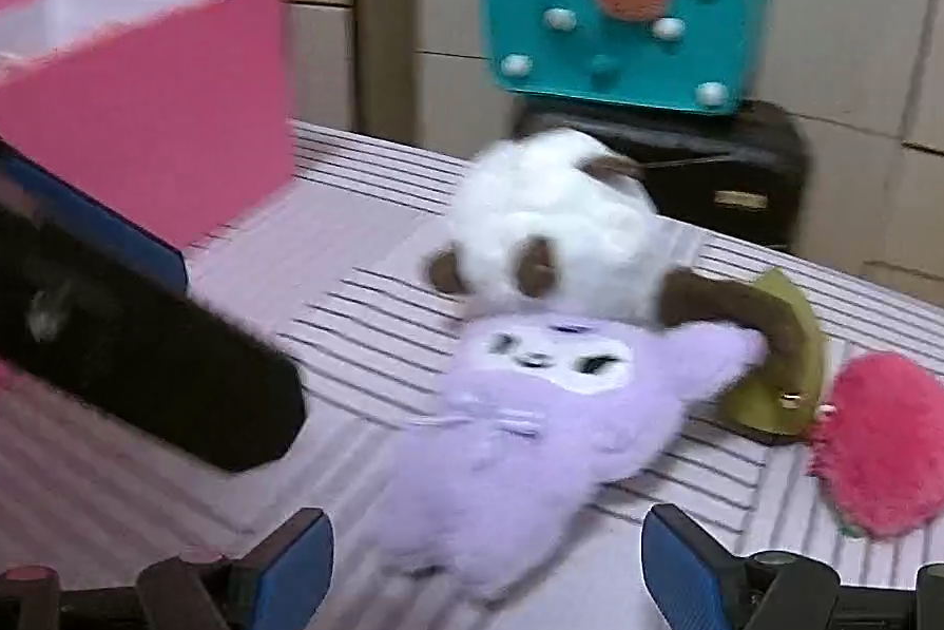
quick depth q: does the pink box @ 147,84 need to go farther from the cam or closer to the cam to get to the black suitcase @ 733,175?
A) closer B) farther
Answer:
B) farther
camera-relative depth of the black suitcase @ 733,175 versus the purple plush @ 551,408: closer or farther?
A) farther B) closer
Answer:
A) farther
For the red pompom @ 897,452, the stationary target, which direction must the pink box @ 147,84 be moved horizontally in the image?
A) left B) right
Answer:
B) right
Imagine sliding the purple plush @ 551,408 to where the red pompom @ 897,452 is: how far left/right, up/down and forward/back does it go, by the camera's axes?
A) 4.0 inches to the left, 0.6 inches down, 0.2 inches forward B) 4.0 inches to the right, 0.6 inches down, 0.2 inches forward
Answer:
B) 4.0 inches to the right, 0.6 inches down, 0.2 inches forward
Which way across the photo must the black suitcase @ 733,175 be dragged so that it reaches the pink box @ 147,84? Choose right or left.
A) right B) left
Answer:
B) left
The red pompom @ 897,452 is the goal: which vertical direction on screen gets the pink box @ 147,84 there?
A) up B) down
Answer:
B) down
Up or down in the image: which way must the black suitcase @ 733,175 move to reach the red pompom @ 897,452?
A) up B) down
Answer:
B) down
